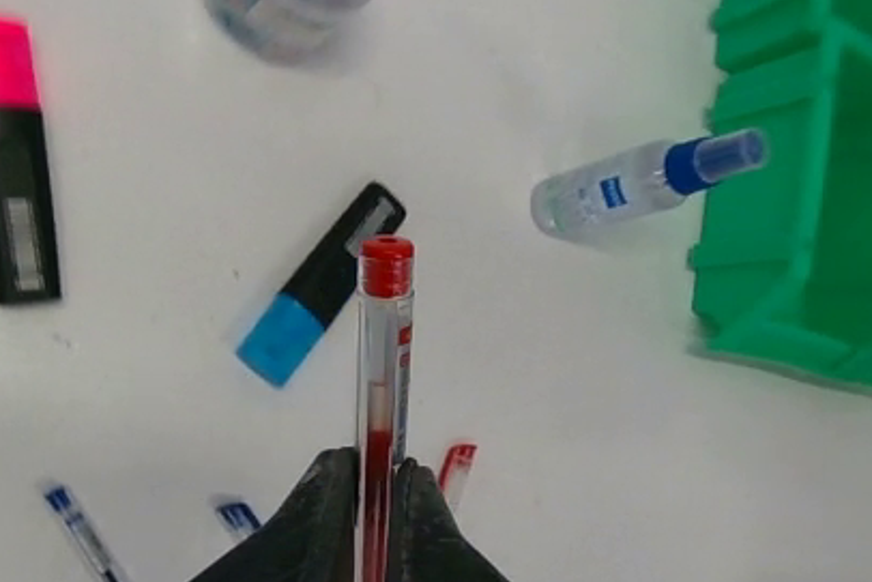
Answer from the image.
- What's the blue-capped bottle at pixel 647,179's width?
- 3.0 cm
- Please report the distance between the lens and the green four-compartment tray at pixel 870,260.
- 51.6 cm
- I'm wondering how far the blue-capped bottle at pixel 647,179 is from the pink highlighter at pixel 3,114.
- 26.4 cm
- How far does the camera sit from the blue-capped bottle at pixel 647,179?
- 37.5 cm
